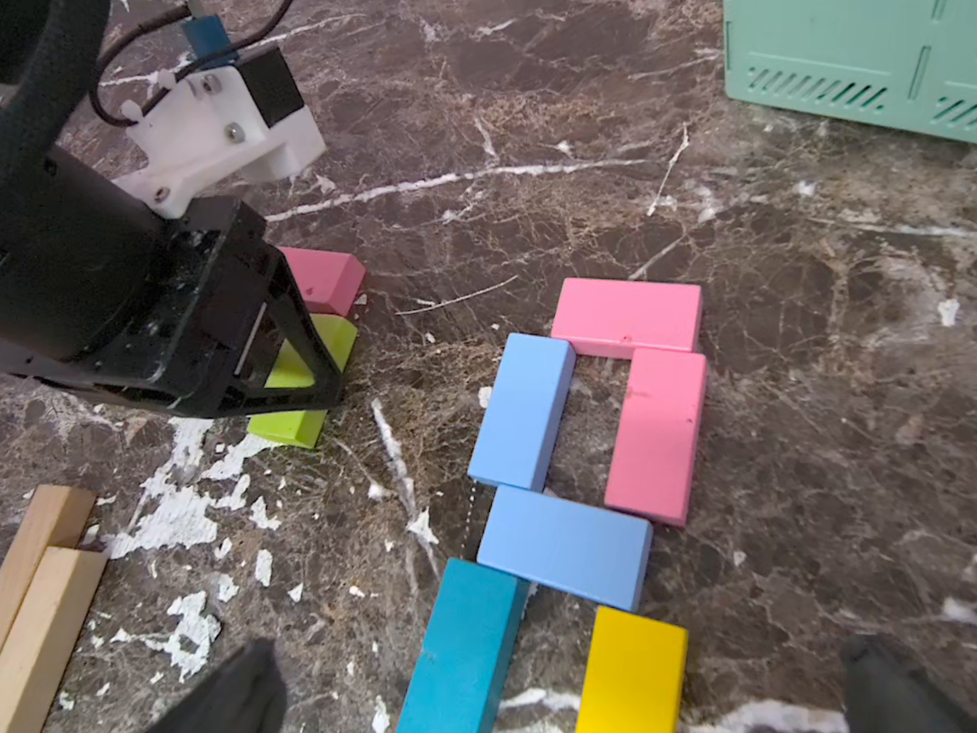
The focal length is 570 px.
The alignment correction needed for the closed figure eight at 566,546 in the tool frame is 0.1 in right and 2.6 in down.
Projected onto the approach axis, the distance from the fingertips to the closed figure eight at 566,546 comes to 3.7 in.
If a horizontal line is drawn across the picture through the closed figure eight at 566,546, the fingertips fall below it.
